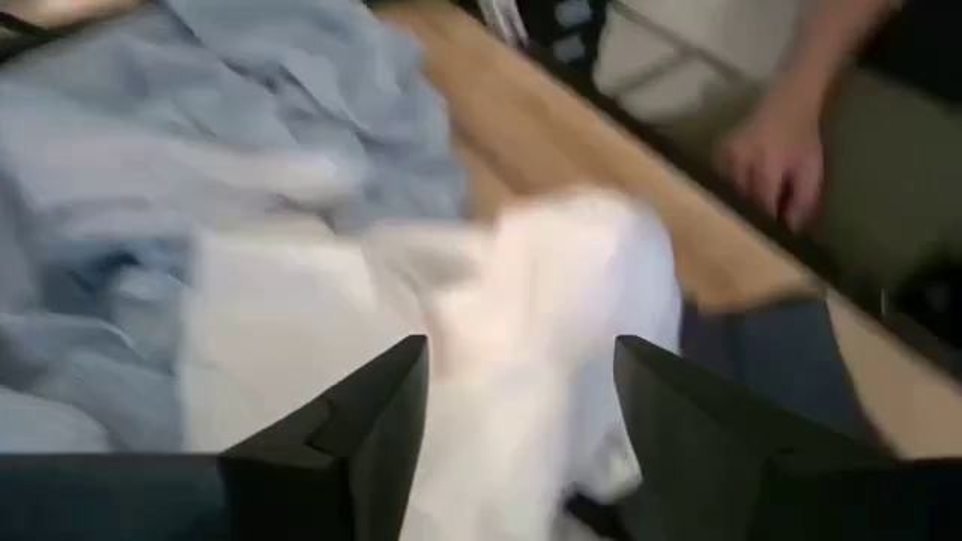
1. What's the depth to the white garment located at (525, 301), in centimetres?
It's 15.7 cm away.
